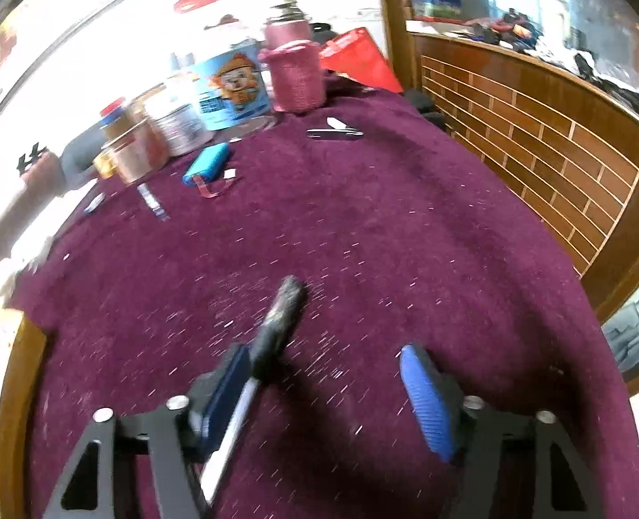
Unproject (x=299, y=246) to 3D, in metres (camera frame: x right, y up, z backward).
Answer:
(-0.013, 0.009, -0.185)

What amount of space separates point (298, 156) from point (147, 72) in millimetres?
1342

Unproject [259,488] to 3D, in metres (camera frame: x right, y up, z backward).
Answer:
(-0.028, -0.104, -0.091)

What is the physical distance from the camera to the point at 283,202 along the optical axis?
22.0 cm

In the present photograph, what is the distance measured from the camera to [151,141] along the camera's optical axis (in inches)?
12.37

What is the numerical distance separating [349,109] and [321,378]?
0.31 m

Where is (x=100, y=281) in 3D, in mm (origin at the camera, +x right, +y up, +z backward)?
(-217, -18, -208)

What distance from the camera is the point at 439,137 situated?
0.763ft

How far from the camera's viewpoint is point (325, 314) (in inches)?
5.82

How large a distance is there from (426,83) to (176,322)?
123.6 centimetres

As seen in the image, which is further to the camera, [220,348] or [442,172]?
[442,172]

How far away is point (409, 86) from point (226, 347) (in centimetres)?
142.4

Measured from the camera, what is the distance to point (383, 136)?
254 mm

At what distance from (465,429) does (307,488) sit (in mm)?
76

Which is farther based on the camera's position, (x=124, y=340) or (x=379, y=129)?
(x=379, y=129)

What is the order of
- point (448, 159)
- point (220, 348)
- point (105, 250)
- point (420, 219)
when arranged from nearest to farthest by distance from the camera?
1. point (220, 348)
2. point (420, 219)
3. point (448, 159)
4. point (105, 250)

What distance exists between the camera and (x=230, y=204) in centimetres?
23.4

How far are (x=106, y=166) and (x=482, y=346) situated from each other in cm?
62.7

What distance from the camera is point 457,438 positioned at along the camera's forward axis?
57 mm

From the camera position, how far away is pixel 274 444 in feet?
0.35

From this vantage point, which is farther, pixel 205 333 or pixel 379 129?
pixel 379 129

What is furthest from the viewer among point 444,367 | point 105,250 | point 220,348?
point 105,250

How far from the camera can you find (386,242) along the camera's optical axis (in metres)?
0.17
